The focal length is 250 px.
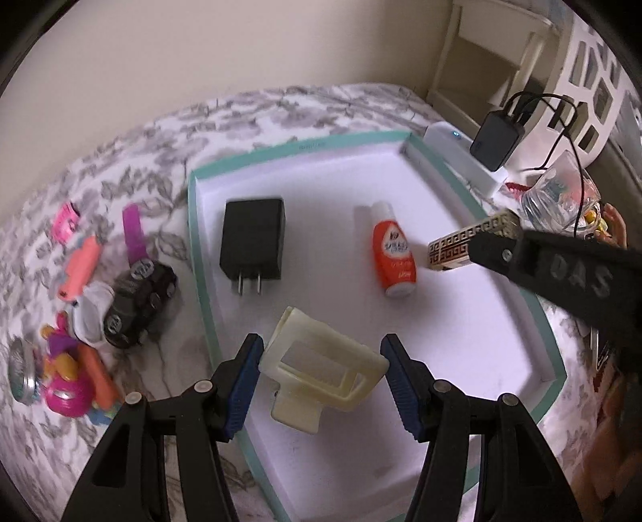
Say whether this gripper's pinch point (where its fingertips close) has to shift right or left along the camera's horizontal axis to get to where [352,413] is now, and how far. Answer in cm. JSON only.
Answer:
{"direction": "right", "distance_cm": 2.0}

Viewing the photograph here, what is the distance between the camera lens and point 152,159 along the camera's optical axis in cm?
23.2

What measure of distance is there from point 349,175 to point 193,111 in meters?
0.29

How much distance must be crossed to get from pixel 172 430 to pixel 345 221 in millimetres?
180

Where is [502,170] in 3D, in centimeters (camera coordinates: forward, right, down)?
(22.1, 22.5, -13.0)

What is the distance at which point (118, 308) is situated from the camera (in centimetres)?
11.8

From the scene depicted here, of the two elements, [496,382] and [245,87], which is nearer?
[496,382]

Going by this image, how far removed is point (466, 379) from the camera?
14.3cm

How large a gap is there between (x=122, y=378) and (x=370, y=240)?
224 millimetres

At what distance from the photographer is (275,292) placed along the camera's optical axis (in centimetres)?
16.5

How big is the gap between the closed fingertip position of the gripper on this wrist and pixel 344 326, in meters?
0.03

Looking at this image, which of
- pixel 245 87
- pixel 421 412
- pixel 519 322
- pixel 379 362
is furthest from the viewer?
pixel 245 87

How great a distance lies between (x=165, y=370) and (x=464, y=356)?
0.21m

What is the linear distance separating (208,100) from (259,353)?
0.42m

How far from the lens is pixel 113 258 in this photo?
17.2 cm

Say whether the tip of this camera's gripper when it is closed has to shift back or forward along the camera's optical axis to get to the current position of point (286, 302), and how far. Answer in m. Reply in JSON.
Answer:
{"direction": "forward", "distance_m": 0.032}

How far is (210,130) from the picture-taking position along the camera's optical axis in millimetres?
258

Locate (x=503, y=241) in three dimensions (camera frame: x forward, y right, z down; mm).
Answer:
(96, 90, -17)

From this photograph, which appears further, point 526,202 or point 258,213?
point 526,202

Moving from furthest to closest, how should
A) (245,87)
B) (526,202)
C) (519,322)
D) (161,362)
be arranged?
(245,87)
(526,202)
(519,322)
(161,362)

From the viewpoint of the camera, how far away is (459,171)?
0.25 metres

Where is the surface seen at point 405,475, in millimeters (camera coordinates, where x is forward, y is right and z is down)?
(113, 55, 128)

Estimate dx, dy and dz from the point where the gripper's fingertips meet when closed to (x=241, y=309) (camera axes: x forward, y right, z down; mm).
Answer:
(28, -52, -12)

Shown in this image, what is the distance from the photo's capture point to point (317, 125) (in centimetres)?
26.6

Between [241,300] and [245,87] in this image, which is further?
[245,87]

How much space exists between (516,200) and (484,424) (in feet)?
1.05

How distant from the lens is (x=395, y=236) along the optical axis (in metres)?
0.17
